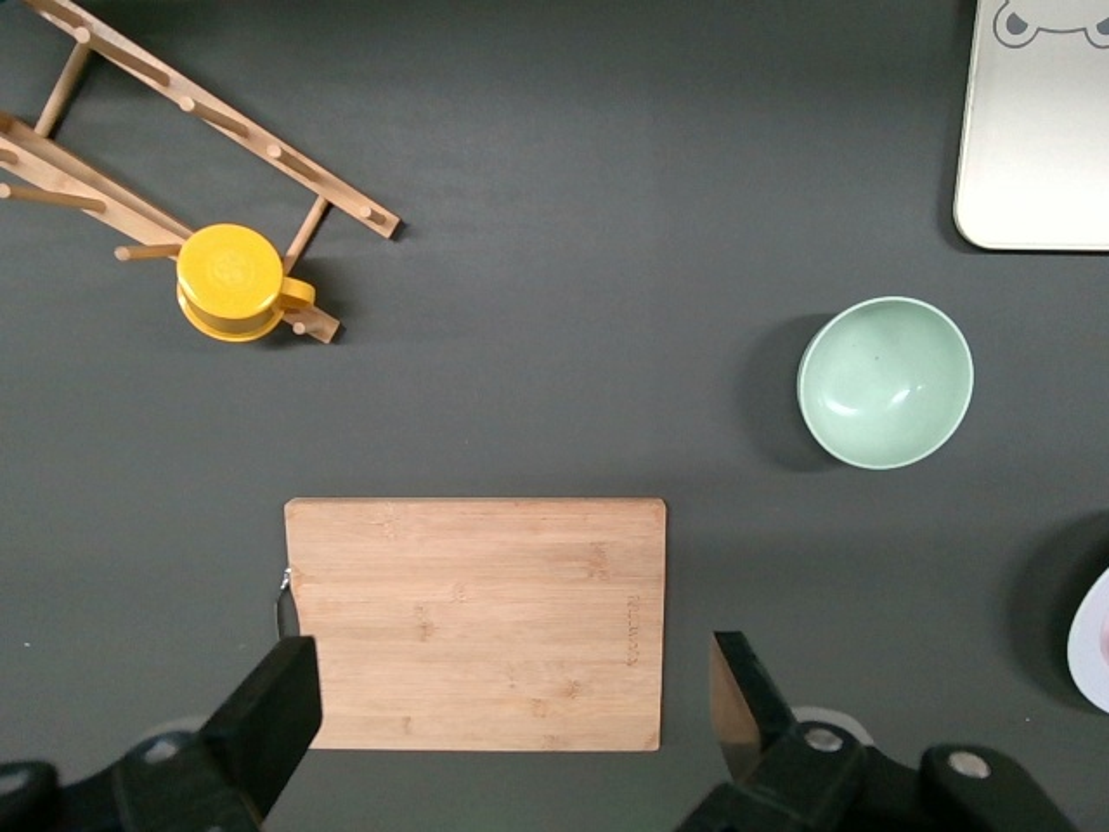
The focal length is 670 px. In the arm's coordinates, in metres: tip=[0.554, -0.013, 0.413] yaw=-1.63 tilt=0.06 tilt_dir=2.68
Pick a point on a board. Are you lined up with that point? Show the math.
Board: pixel (477, 621)
Going straight down, the gripper lands at: (559, 426)
Gap right in the picture ~ -0.075 m
Gap up in the picture ~ -0.171 m
Picture right, in the arm's axes = (cos(yaw), sin(yaw)) = (cos(-1.63), sin(-1.63)) = (-0.059, -0.998)
Picture up, in the arm's axes = (-sin(yaw), cos(yaw)) = (0.998, -0.059)
Move = gap right * picture right + gap up * picture up = -0.075 * (-0.059, -0.998) + (-0.171) * (0.998, -0.059) = (-0.166, 0.085) m
Target = tip + move = (0.554, -0.013) + (-0.166, 0.085) = (0.388, 0.072) m
Distance to move = sqrt((-0.166)**2 + 0.085**2) = 0.186 m
Lined up (within 0.02 m)? 0.186 >= 0.02, so no
